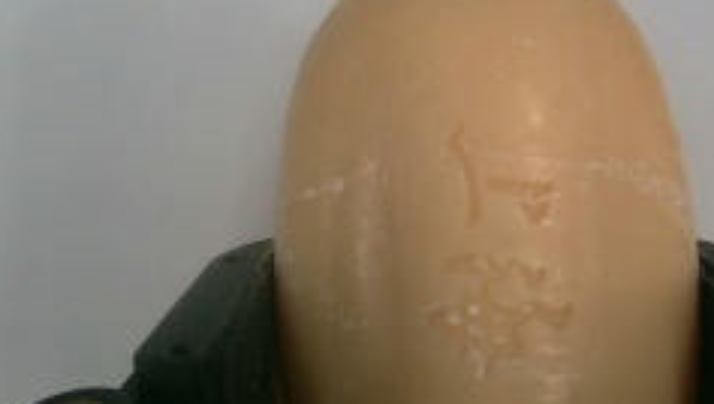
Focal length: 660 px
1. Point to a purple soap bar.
Not in frame.
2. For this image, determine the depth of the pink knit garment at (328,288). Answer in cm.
No pink knit garment in view.
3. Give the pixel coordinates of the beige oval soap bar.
(486,284)
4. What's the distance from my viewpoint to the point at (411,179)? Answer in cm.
7.9
